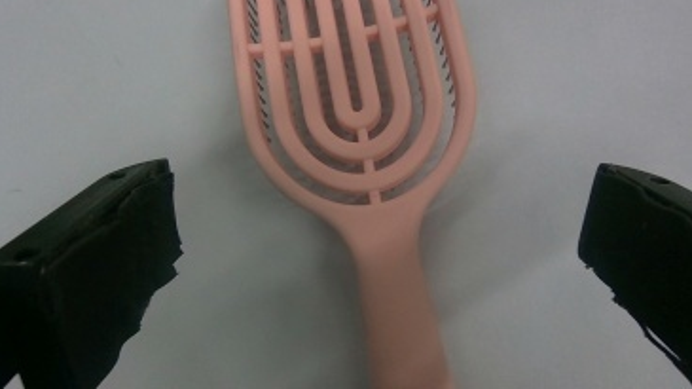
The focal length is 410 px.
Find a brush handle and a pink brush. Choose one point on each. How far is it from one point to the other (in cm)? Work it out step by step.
Brush handle: pixel (404, 344), depth ≈ 11.9 cm
Pink brush: pixel (355, 74), depth ≈ 13.3 cm
Difference across the image ≈ 8.2 cm
Depth difference = 13.3 − 11.9 = 1.4 cm
Total distance = √(difference across the image² + depth difference²) = √(8.2² + 1.4²) = 8.3 cm
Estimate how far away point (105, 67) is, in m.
0.182
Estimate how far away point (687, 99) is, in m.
0.148
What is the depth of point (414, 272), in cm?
12.6
